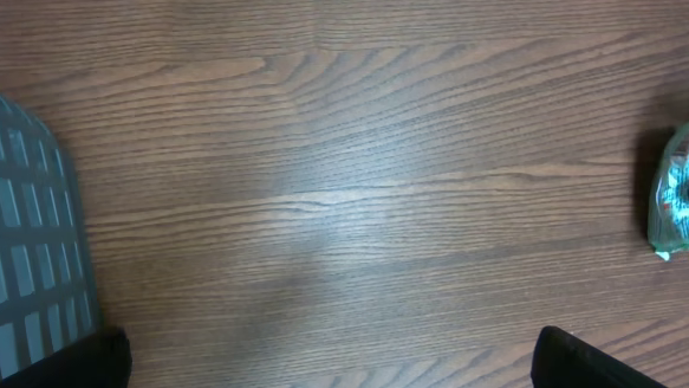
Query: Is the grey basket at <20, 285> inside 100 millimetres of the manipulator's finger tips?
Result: nope
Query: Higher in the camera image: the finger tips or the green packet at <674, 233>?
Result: the green packet at <674, 233>
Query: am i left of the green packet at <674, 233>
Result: yep
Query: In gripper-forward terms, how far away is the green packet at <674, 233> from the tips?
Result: 224 millimetres
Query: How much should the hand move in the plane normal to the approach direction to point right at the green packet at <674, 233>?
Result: 309 millimetres right and 93 millimetres down
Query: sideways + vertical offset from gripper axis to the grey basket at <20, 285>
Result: 162 millimetres left and 52 millimetres down
